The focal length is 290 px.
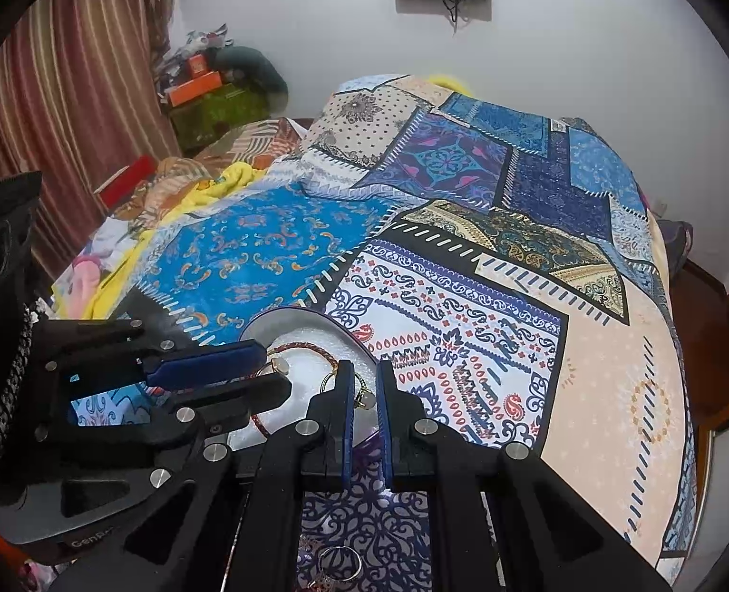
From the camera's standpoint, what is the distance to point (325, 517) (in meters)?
0.116

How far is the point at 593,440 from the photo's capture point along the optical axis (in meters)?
0.131

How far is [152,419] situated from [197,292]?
0.532ft

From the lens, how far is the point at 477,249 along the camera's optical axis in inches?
9.16

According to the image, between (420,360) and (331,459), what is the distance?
11.6 centimetres

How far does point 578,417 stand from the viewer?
14.3 cm

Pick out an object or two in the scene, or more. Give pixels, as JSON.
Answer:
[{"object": "loose silver ring", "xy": [333, 549]}, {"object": "pale stone", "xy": [364, 398]}]

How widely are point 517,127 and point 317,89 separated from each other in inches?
48.30

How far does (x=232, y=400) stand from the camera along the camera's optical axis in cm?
9.9

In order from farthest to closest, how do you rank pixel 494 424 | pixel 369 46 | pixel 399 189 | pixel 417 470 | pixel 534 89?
pixel 369 46
pixel 534 89
pixel 399 189
pixel 494 424
pixel 417 470

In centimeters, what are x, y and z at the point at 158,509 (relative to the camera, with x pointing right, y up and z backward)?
(-4.6, -4.8, -4.0)

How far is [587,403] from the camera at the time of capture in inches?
5.83

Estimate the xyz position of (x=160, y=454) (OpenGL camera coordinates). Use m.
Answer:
(-0.064, -0.050, -0.065)

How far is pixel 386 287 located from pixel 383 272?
1.5 cm

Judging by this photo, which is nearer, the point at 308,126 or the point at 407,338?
the point at 407,338

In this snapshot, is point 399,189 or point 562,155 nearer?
point 399,189

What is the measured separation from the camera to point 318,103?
4.499 ft

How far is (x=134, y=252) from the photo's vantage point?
38.4 centimetres
